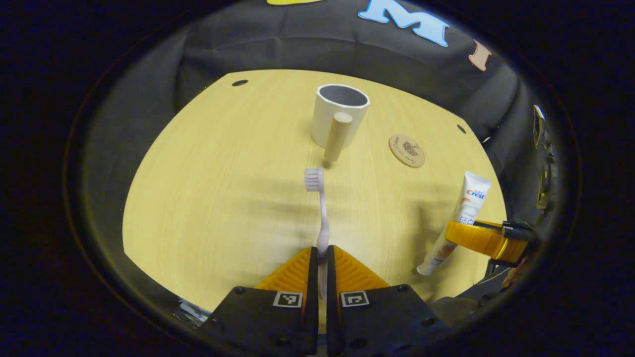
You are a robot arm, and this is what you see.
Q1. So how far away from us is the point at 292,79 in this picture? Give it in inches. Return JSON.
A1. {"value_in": 15}

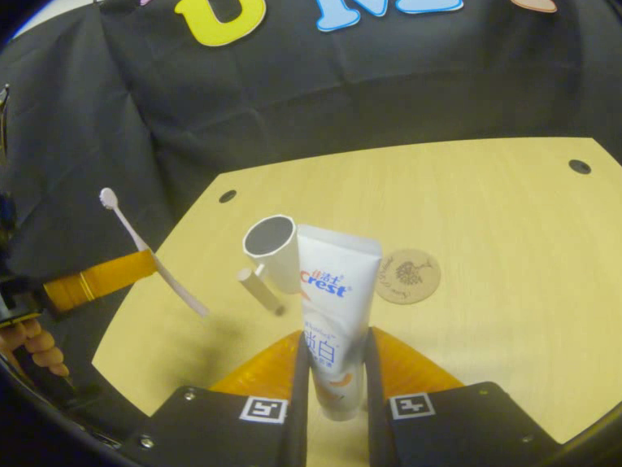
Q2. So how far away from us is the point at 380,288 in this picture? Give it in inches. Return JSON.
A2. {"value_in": 13}

